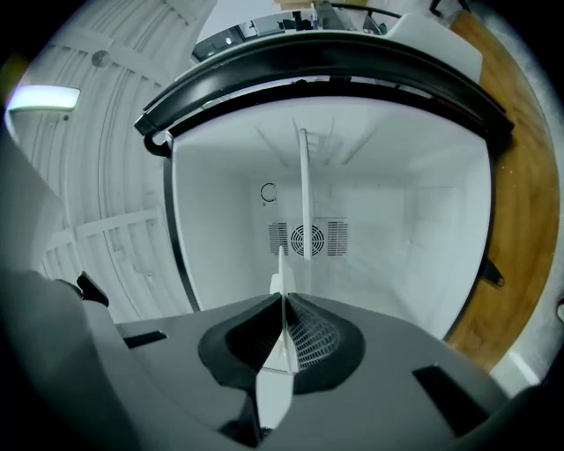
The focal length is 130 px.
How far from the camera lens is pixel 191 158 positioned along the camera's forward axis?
19.0cm

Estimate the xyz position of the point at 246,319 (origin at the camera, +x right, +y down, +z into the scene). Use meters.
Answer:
(-0.020, 0.050, 0.062)

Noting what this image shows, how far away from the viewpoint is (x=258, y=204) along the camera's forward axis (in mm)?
360

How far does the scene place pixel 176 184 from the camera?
175 millimetres

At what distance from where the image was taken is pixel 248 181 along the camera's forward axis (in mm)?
348

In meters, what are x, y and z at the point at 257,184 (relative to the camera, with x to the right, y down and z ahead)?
(-0.067, -0.115, 0.350)

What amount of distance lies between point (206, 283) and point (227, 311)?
0.213 metres

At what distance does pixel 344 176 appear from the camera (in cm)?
28.6

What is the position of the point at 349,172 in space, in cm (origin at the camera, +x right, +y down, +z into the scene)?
(15.8, -12.9, 28.1)

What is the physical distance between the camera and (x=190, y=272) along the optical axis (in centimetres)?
20.3

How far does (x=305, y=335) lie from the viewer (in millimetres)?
74

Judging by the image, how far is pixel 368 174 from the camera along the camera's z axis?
0.273m

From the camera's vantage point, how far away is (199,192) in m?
0.216
